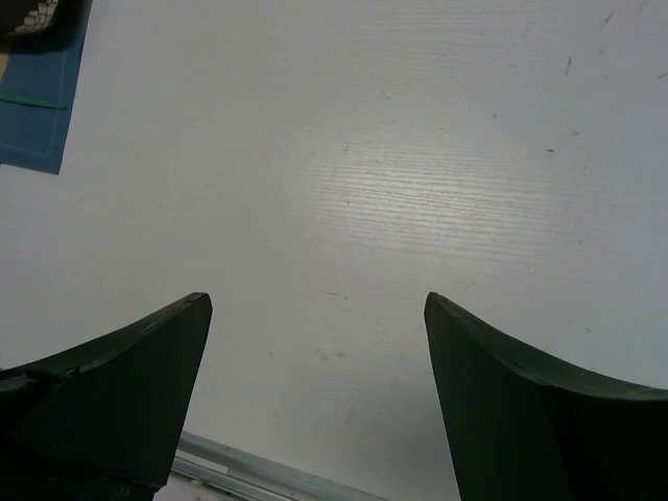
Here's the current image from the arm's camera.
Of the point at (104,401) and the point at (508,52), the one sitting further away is the point at (508,52).
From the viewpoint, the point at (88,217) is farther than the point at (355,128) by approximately 76 mm.
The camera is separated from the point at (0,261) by 470 mm.
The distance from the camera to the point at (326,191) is 365 mm.
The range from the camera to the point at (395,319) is 339 mm.
